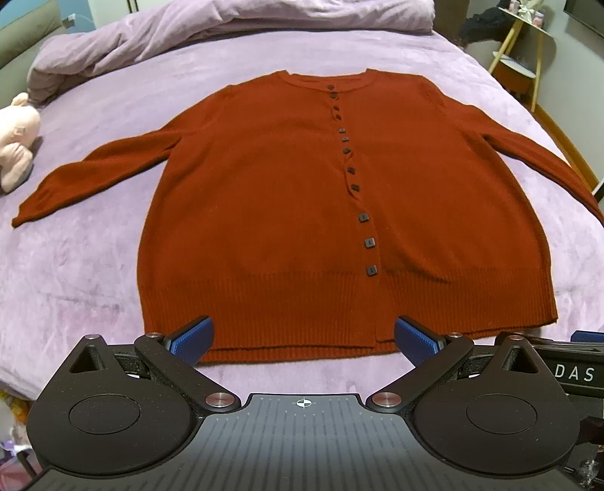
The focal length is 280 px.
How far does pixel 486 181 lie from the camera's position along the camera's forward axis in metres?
0.31

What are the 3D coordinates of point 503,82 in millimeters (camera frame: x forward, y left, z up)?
(1426, -1505, 1252)

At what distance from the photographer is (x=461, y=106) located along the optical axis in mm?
419

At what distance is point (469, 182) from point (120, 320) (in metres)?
0.45

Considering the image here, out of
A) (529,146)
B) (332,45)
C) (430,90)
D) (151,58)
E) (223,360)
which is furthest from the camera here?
(151,58)

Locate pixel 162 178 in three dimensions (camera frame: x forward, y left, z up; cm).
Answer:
(30.9, 17.4, 8.8)

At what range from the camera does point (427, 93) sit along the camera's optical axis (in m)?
0.43

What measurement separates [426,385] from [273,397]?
0.04 metres

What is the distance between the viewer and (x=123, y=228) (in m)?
0.30

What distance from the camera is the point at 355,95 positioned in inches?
17.08

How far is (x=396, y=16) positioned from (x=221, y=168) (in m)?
0.85

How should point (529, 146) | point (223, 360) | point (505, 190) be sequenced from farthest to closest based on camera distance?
1. point (529, 146)
2. point (505, 190)
3. point (223, 360)

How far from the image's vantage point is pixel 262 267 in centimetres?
26.0

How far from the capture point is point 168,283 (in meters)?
0.25

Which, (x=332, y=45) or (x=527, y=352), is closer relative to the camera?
(x=527, y=352)

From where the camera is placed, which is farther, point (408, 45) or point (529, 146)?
point (408, 45)

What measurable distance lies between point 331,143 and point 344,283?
0.20 m

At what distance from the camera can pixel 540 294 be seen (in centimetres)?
22.5

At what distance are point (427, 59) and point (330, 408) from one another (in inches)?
31.64

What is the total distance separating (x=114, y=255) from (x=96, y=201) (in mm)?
125

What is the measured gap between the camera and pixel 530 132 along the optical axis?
403 mm

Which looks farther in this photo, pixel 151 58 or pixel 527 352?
pixel 151 58

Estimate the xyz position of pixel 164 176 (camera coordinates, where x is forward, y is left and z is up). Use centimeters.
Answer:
(31.0, 17.2, 8.9)
